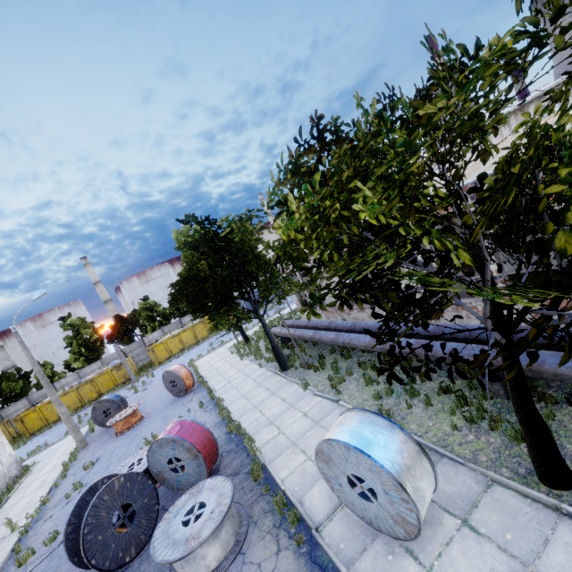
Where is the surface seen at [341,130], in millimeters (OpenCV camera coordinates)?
(1087, -3018, 5566)

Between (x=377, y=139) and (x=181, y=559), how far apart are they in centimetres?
917

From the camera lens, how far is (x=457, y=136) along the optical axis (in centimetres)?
204

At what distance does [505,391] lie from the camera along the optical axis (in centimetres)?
684

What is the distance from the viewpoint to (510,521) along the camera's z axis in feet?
15.3

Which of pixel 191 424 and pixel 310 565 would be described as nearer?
pixel 310 565

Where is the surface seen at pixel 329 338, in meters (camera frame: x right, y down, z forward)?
(2.00, 2.41, 13.19)

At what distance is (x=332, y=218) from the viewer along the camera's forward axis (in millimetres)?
3516

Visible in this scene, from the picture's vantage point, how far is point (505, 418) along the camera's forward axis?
21.2 feet

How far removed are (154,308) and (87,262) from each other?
3446 centimetres

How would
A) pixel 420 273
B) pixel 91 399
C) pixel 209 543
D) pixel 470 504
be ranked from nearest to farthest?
pixel 420 273, pixel 470 504, pixel 209 543, pixel 91 399

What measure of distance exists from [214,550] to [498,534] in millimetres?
5542

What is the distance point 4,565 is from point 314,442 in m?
12.0

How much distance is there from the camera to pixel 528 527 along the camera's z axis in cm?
447

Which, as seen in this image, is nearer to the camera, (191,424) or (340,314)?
(191,424)

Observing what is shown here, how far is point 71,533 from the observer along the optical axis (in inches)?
289

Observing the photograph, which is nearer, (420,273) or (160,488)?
(420,273)

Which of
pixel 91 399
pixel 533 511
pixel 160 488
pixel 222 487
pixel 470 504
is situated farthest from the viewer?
pixel 91 399

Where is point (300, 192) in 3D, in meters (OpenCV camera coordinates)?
(0.19, -1.23, 3.77)

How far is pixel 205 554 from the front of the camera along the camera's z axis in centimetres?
617

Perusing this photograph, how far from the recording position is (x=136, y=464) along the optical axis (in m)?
10.8

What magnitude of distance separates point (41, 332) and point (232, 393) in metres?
67.0

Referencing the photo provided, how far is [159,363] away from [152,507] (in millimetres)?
30324
